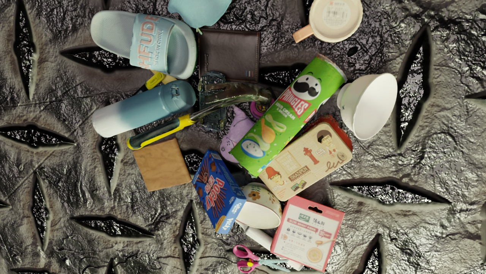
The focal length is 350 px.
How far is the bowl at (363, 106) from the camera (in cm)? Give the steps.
Edges: (366, 75), (366, 140)
Real size across the line of sight ≈ 11.2 cm
Size in pixels = 140 - 75 = 65 px
Distance = focal length × real size / size in pixels = 350 × 11.2 / 65 = 60.3 cm
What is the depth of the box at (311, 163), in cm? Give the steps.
Edges: (271, 192), (345, 132)
Real size across the line of sight ≈ 18.0 cm
Size in pixels = √((345 - 271)² + (192 - 132)²) = 95 px
Distance = focal length × real size / size in pixels = 350 × 18.0 / 95 = 66.3 cm
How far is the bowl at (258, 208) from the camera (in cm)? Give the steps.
Edges: (258, 183), (258, 228)
Real size across the line of sight ≈ 9.2 cm
Size in pixels = 228 - 183 = 45 px
Distance = focal length × real size / size in pixels = 350 × 9.2 / 45 = 71.6 cm
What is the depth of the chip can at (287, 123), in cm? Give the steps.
Edges: (334, 64), (241, 165)
Real size across the line of sight ≈ 24.4 cm
Size in pixels = √((334 - 241)² + (165 - 64)²) = 137 px
Distance = focal length × real size / size in pixels = 350 × 24.4 / 137 = 62.3 cm
